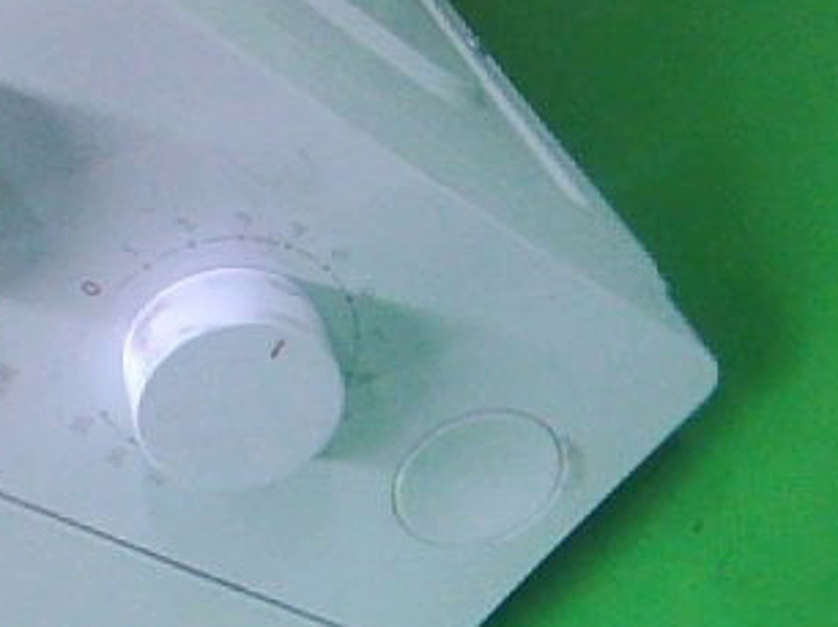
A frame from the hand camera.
Does the round button near (477,480) measure less than 8 centimetres from side to side? Return a boolean. -> True
Range to the round button near (477,480), in centimetres? Roughly is fine. Don't use digits. -> Twenty-seven centimetres.
